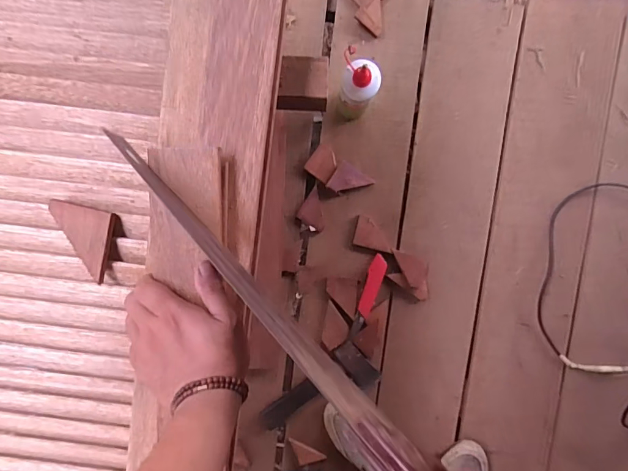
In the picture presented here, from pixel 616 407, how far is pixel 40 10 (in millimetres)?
1181

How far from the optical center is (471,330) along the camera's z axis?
36.76 inches

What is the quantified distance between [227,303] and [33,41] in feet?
1.075

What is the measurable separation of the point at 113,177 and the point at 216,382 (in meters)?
0.234

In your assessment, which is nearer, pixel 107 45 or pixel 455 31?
pixel 107 45

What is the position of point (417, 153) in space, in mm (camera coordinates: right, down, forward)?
(214, -169, 896)

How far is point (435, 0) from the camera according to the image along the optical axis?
850 millimetres

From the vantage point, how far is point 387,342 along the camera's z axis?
94.2 centimetres

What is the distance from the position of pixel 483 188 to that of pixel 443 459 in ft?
1.936

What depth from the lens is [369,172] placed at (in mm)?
899

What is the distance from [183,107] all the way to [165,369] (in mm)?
246

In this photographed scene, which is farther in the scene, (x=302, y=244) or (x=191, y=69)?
(x=302, y=244)

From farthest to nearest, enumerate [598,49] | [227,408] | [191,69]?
1. [598,49]
2. [191,69]
3. [227,408]

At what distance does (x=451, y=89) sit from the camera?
86.8cm

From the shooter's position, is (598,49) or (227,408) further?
(598,49)

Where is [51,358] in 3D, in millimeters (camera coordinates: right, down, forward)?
(-282, 131, 455)

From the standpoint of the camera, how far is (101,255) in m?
0.433

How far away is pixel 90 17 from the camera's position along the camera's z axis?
42.3 cm

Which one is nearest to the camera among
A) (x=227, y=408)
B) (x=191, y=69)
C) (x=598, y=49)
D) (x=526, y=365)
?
(x=227, y=408)

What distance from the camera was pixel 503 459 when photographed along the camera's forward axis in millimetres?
957

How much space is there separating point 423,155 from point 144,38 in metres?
0.616

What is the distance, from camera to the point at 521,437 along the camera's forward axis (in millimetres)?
955

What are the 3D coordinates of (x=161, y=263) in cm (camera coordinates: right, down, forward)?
(-14.3, 2.6, 40.0)
